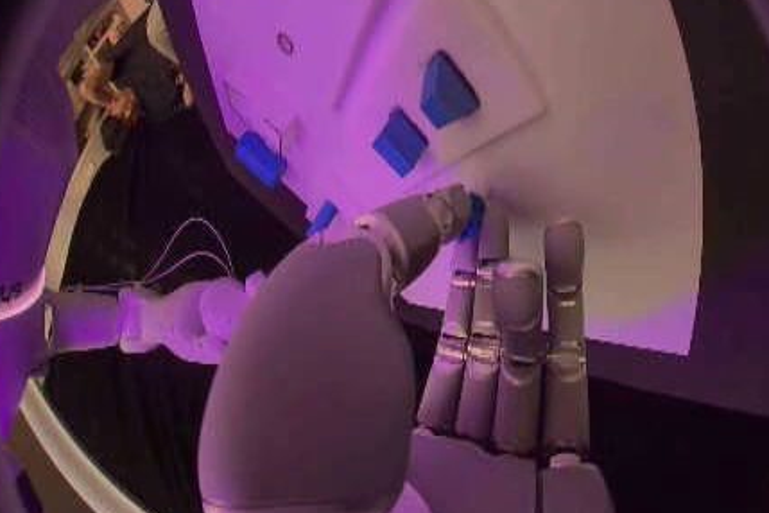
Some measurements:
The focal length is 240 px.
### For this image, determine the depth of the small blue block at (402, 144).
Approximately 4.1 inches

### 2 inches: is the small blue block at (402, 144) wider than that? True or false?
False

